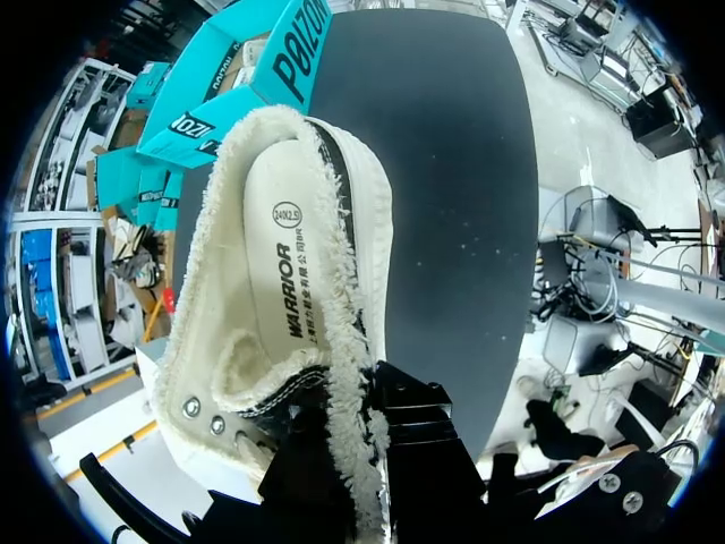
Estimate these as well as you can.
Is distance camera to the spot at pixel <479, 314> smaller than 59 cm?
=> yes
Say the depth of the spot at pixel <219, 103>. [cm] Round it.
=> 19
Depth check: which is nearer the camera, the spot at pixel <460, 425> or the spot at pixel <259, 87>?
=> spot at pixel <259, 87>
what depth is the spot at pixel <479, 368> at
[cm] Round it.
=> 31
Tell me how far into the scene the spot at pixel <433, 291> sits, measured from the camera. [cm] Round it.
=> 31
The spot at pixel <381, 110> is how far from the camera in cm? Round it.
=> 30
